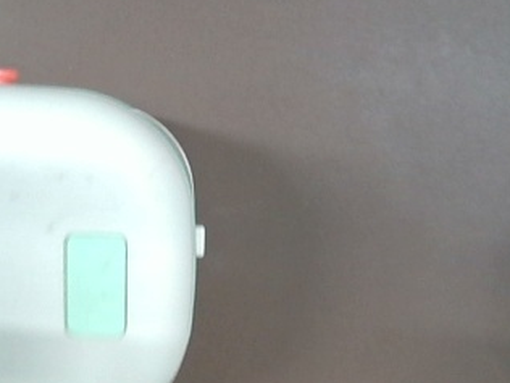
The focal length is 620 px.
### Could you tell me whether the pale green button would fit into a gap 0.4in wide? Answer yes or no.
No

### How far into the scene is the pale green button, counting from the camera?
10.1in

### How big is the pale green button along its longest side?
1.8in

